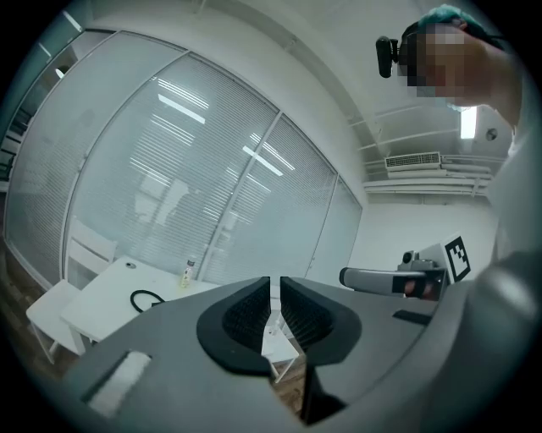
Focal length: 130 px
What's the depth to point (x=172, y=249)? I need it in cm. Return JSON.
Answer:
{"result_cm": 71.5}
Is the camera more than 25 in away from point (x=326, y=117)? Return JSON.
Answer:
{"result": true}
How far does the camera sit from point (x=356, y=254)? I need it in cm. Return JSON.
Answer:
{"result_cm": 207.1}
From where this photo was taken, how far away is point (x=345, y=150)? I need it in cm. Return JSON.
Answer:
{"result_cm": 178.8}
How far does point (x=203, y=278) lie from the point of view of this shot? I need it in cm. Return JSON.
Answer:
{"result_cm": 82.6}
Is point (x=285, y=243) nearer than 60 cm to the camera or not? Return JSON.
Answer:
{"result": false}
